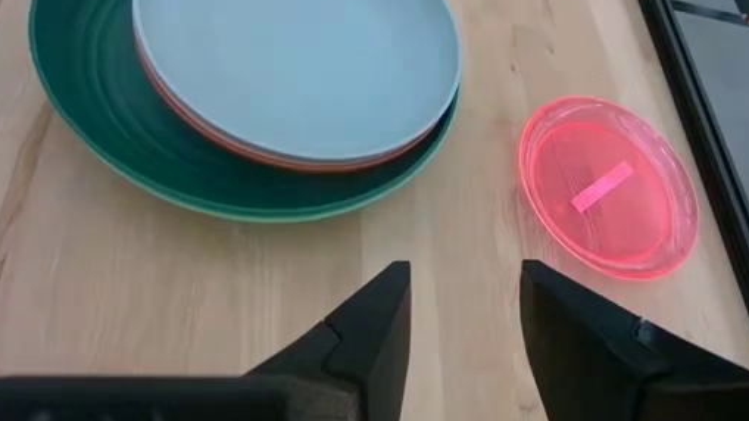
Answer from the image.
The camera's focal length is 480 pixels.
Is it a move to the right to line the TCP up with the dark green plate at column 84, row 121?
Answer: No
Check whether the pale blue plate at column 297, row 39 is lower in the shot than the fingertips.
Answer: No
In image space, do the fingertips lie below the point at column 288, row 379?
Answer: No
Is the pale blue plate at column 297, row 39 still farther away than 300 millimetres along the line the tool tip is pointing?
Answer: No
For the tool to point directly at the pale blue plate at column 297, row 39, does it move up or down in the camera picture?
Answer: up
